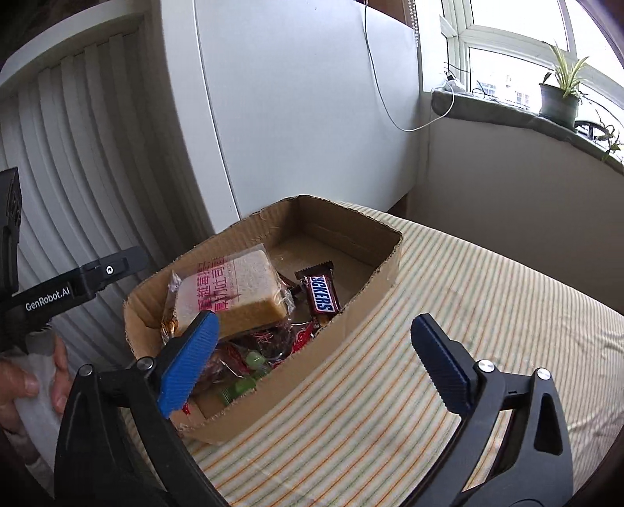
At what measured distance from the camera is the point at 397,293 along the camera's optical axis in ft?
0.803

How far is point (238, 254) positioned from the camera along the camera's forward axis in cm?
24.2

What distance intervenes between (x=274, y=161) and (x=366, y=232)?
0.486 feet

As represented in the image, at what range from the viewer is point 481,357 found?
167 mm

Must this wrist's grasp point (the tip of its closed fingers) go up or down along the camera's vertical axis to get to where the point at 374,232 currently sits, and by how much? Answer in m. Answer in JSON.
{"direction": "up", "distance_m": 0.051}

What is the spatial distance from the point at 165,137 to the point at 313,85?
212 millimetres

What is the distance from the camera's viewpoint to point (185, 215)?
34.3cm

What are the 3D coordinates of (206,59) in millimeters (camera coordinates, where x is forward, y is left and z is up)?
(168, 107, 188)

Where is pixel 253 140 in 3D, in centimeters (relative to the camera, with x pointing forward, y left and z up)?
(25.8, 7.1, 12.5)

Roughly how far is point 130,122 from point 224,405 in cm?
35.9

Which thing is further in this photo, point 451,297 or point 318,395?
point 451,297

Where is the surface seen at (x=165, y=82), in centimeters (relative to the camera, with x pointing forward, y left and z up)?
(15.7, 14.1, 15.7)

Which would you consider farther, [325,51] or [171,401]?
[325,51]

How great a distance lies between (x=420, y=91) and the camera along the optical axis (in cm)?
53.8

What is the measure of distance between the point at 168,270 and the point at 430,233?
33.8cm

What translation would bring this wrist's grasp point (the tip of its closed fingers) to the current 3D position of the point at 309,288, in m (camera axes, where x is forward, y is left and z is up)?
(0.100, 0.005, -0.004)

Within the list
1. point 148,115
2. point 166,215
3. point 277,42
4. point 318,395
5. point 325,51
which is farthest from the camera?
point 166,215

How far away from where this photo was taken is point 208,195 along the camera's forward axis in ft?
0.769

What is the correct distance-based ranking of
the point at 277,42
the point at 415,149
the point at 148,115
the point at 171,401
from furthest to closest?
the point at 415,149 → the point at 148,115 → the point at 277,42 → the point at 171,401

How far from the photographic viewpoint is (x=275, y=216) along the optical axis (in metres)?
0.306

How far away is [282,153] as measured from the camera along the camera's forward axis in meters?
0.300

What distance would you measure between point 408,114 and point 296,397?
2.129ft

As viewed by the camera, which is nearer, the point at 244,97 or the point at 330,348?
the point at 330,348

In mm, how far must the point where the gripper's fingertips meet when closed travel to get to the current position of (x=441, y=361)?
73

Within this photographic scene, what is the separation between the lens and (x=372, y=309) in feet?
0.745

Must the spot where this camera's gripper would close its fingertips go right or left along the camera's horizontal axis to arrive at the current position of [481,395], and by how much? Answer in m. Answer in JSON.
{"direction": "right", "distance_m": 0.050}

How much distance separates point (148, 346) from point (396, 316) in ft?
0.809
